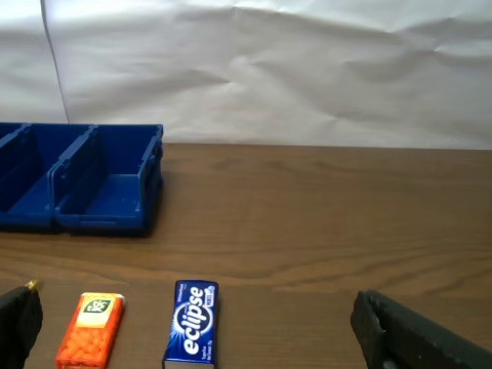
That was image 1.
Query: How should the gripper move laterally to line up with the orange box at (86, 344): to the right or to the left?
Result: left
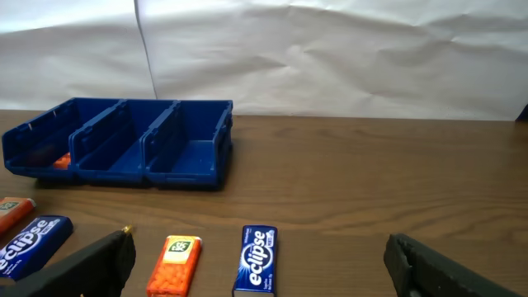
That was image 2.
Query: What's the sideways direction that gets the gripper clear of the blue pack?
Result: right
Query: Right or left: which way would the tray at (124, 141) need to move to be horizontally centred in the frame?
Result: right
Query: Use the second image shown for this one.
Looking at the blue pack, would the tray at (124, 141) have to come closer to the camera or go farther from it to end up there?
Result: closer
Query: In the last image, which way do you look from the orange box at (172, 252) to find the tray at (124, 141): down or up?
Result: up
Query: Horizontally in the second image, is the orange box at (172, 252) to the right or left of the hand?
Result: left
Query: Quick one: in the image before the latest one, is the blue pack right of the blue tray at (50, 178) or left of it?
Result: right
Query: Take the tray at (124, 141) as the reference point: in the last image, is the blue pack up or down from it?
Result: down
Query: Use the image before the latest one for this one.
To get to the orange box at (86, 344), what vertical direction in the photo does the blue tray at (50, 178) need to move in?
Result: down
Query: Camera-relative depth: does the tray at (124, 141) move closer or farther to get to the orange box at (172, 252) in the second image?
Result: closer
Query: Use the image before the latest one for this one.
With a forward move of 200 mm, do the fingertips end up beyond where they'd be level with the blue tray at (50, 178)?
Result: No
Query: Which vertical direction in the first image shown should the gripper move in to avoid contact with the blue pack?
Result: up
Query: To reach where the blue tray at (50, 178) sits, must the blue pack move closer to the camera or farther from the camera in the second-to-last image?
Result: farther
